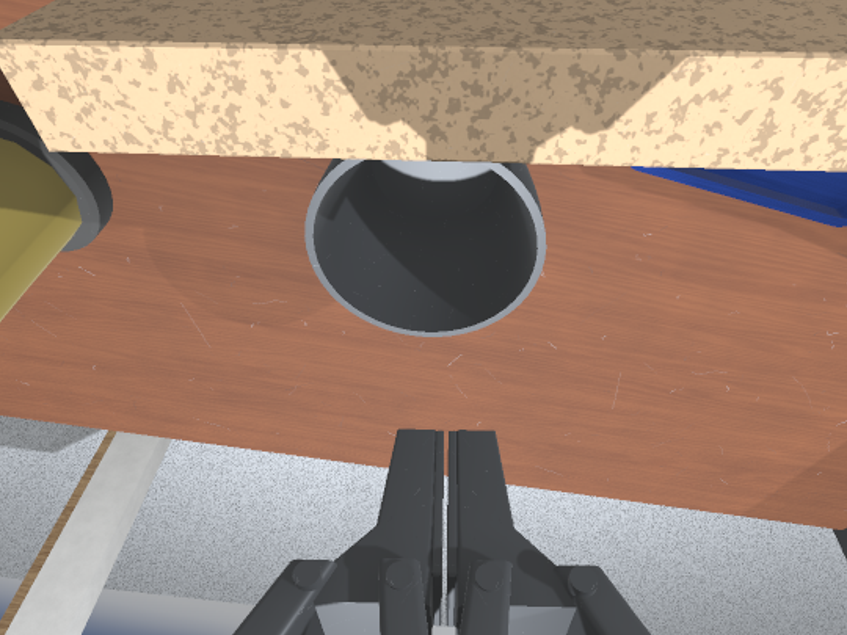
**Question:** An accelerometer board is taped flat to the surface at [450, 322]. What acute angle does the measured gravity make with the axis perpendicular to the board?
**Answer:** 87 deg

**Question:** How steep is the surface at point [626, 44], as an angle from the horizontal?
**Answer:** 88 deg

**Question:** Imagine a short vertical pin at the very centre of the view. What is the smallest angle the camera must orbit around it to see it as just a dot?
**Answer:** 45 deg

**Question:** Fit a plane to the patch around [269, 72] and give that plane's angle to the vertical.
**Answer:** 90 deg

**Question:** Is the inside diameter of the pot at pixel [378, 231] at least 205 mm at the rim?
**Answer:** no

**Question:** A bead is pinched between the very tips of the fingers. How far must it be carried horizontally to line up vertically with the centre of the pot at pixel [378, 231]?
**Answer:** 46 mm

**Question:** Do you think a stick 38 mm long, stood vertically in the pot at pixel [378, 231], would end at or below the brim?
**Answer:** yes

